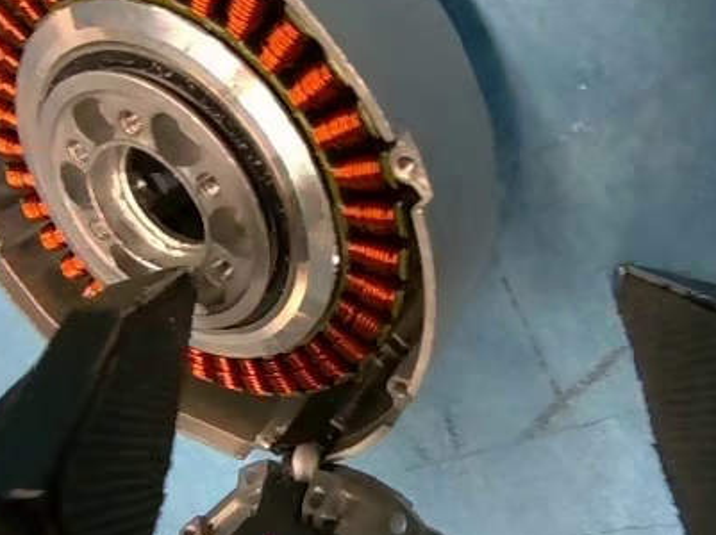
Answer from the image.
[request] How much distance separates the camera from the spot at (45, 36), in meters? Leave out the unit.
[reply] 0.097
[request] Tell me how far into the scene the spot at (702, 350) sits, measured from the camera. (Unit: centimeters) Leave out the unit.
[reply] 8.1
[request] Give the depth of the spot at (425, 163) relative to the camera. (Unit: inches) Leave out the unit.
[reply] 3.5
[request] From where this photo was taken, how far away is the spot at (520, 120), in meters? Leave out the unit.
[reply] 0.108
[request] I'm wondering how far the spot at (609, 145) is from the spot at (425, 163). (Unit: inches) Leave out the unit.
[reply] 1.3
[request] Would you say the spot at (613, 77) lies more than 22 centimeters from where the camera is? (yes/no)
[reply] no
